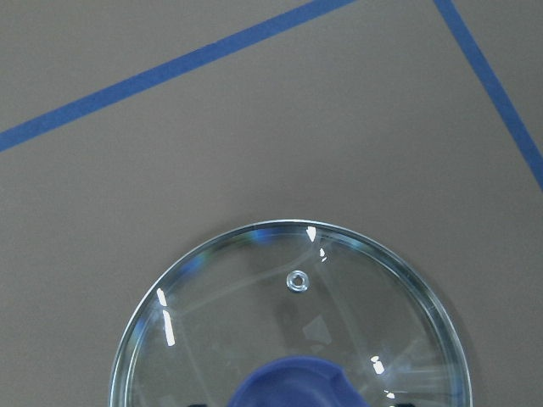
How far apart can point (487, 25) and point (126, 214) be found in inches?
9.49

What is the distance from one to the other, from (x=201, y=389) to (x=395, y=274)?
0.121 metres

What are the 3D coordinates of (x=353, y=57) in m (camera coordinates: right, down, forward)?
(0.048, -0.087, 0.232)

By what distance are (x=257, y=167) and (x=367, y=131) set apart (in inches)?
2.64

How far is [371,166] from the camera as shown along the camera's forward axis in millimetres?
225

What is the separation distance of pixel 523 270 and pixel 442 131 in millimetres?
91

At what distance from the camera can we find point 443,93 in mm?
232

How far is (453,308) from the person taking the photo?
21.6 cm

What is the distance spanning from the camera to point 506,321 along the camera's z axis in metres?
0.216

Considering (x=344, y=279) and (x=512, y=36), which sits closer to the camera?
(x=344, y=279)

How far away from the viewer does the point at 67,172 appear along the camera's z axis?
217 millimetres

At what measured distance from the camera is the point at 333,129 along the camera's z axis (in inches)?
8.92

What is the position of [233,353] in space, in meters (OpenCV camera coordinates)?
(-0.020, 0.079, 0.209)

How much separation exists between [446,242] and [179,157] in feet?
0.515

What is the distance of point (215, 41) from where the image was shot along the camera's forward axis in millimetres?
230

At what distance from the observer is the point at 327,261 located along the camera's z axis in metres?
0.217

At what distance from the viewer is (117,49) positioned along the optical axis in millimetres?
227

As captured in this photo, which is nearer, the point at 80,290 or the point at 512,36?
the point at 80,290

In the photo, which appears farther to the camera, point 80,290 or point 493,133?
point 493,133

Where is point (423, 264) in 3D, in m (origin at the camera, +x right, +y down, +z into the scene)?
(0.084, 0.033, 0.218)
